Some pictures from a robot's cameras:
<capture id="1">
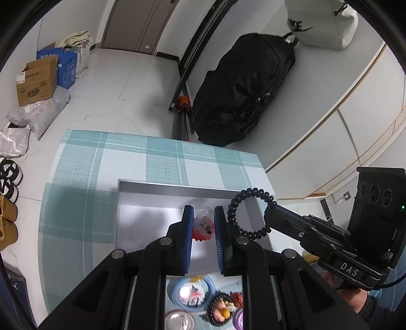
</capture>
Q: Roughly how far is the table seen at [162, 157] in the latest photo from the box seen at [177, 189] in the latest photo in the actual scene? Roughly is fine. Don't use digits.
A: ten centimetres
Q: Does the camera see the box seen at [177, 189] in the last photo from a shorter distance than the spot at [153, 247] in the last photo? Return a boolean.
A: false
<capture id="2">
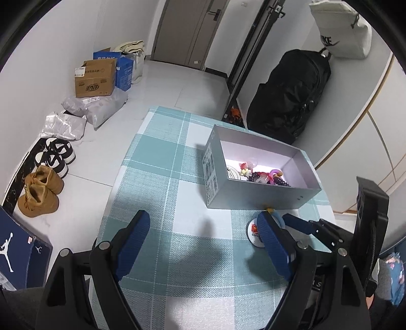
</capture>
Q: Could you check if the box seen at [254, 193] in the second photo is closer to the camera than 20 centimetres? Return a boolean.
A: true
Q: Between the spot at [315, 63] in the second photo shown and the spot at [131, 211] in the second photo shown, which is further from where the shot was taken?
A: the spot at [315, 63] in the second photo shown
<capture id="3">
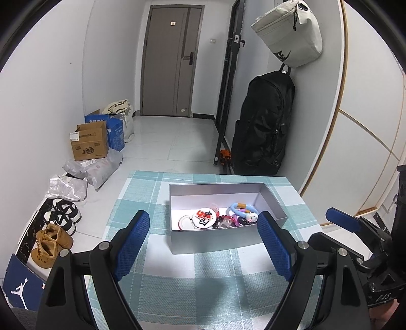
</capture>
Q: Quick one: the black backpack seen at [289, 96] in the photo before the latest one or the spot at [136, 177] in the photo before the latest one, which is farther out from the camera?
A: the black backpack seen at [289, 96] in the photo before the latest one
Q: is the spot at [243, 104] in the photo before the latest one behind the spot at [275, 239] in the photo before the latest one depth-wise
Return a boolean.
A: true
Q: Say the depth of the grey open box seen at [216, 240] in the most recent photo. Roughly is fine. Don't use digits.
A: twenty centimetres
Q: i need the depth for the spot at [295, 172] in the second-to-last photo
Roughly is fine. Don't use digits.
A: twenty-six centimetres
